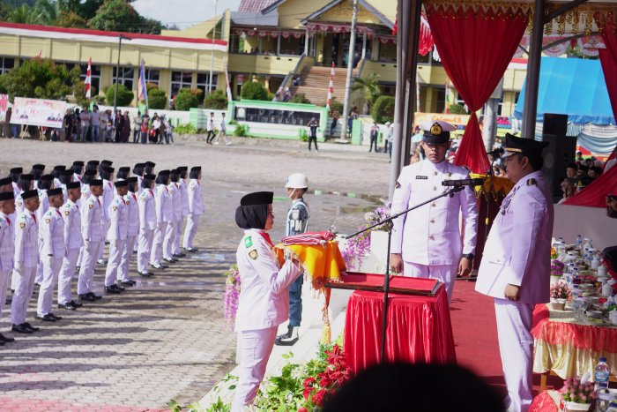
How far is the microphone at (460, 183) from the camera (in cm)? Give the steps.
Opposite edges: (441, 184), (483, 182)
Real size across the line of sight ≈ 23.7 cm
Apparent size = √((483 − 441)² + (184 − 182)²) = 42 px
Focal length ≈ 890 px
Depth = focal length × real size / apparent size = 890 × 23.7 / 42 = 502.2 cm
